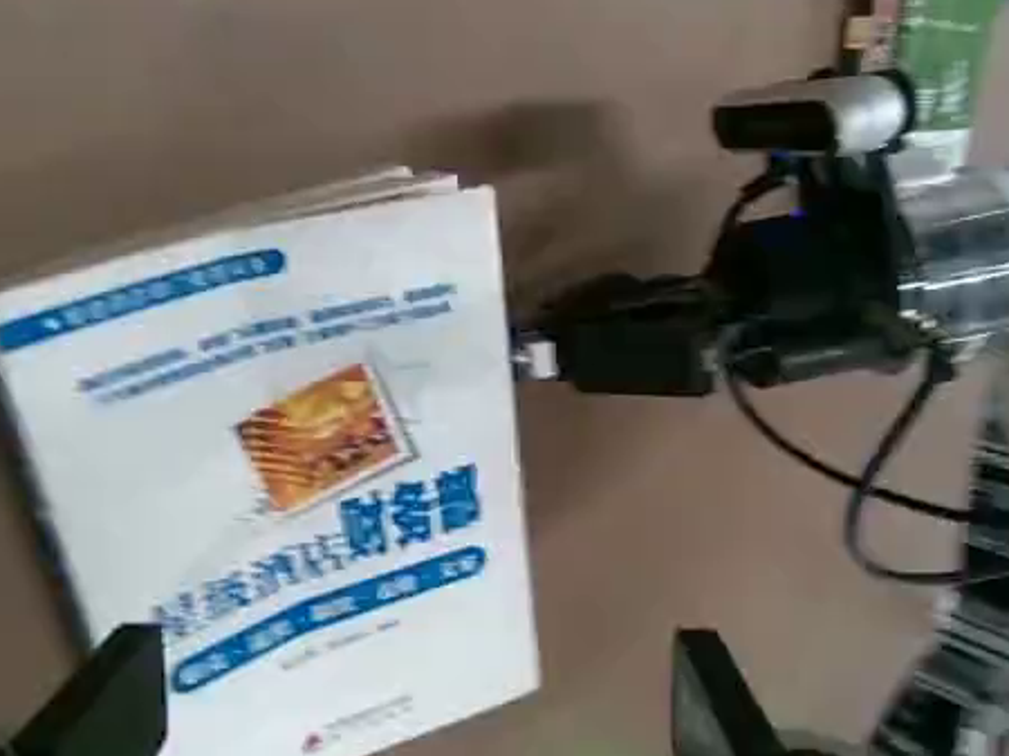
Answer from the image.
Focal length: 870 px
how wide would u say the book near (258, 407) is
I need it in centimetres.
18.1 centimetres

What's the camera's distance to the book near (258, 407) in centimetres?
30.5 centimetres

